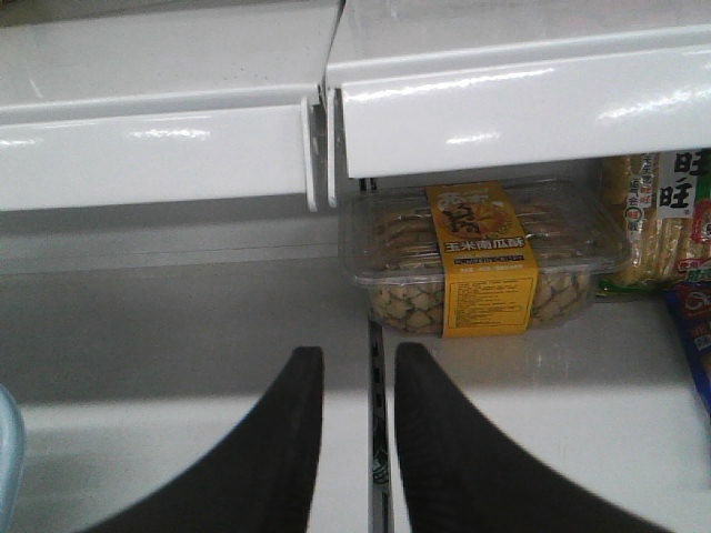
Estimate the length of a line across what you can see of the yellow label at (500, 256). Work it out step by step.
Physical size ≈ 7.4 cm
Endpoints: (442, 263), (534, 253)
Apparent size = √((534 - 442)² + (263 - 253)²) = 93 px
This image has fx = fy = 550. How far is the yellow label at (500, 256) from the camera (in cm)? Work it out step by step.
Depth = focal length × physical size / apparent size = 550 × 7.4 / 93 = 43.8 cm
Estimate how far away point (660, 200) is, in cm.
49.2
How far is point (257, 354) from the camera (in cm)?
50.9
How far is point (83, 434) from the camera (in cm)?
44.7
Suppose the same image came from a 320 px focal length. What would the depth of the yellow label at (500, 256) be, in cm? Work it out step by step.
Depth = focal length × physical size / apparent size = 320 × 7.4 / 93 = 25.5 cm
